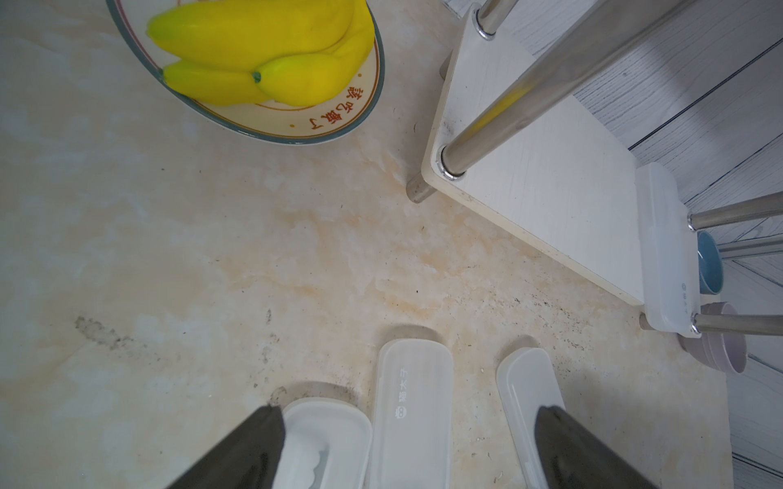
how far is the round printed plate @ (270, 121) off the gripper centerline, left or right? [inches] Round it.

Left by 4 inches.

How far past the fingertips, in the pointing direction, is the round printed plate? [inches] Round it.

Approx. 7 inches.

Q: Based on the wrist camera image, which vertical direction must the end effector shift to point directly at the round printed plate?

Up.

